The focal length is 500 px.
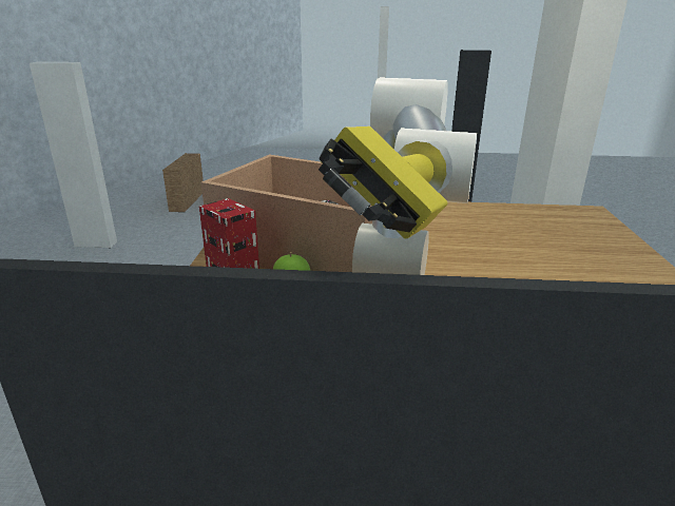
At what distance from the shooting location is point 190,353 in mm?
505

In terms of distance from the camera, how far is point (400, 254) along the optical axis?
0.745 m

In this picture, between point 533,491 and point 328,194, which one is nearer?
point 533,491

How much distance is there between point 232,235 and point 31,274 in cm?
43.5

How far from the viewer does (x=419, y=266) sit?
739 mm

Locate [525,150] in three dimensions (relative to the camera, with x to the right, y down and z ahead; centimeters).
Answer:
(82.6, -45.1, 217.8)

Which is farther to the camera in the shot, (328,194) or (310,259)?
(328,194)

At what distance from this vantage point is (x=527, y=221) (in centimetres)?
131.5

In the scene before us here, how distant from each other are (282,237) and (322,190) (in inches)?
9.88

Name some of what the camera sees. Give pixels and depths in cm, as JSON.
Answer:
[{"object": "battery", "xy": [346, 191], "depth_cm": 45.8}, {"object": "box", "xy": [229, 234], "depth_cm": 89.0}]

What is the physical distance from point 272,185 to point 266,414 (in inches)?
32.55

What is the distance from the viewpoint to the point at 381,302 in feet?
1.519

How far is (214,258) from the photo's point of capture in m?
0.950

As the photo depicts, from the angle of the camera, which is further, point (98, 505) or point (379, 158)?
point (98, 505)

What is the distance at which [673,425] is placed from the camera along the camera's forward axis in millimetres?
502

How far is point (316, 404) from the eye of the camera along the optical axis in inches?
20.58

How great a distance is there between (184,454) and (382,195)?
1.217 ft

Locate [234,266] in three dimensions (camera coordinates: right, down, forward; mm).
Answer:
(-191, 24, 922)
